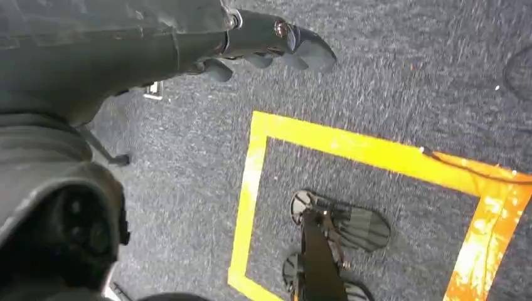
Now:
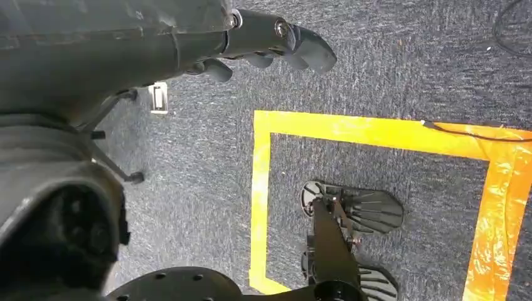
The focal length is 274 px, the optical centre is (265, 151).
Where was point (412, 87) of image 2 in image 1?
[416, 113]
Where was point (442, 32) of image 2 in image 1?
[454, 64]
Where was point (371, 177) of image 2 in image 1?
[363, 195]
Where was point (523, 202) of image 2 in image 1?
[506, 240]
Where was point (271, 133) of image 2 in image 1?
[268, 137]
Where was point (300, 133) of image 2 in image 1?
[298, 141]
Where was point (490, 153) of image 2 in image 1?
[482, 189]
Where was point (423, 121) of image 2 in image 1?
[423, 149]
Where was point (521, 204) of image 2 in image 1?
[504, 242]
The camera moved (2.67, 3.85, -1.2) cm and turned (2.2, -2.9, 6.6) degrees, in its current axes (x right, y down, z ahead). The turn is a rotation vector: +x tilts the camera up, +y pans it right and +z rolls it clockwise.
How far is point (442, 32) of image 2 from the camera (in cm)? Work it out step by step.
In image 1: (454, 64)
Lens distortion: small
Corrected for the turn = (454, 64) rotated by (-2.2, 2.9, -6.6) degrees = (461, 50)
Disparity in x = 461 − 442 = 19 px
Pixels from centre = 461 − 265 = 196 px
Depth = (focal length × move right − pixels from centre × move ahead) ÷ disparity = (274 × 2.67 − 196 × (-1.2)) ÷ 19 = (731.58 − (-235.2)) ÷ 19 = 966.78 ÷ 19 = 50.9 cm
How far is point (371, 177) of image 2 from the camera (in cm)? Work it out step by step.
In image 1: (363, 195)
Lens distortion: small
Corrected for the turn = (363, 195) rotated by (-2.2, 2.9, -6.6) degrees = (385, 194)
Disparity in y = 194 − 177 = 17 px
Pixels from centre = 194 − 151 = 43 px
Depth = (focal length × move down − pixels from centre × move ahead) ÷ disparity = (274 × 3.85 − 43 × (-1.2)) ÷ 17 = (1054.9 − (-51.6)) ÷ 17 = 1106.5 ÷ 17 = 65.1 cm
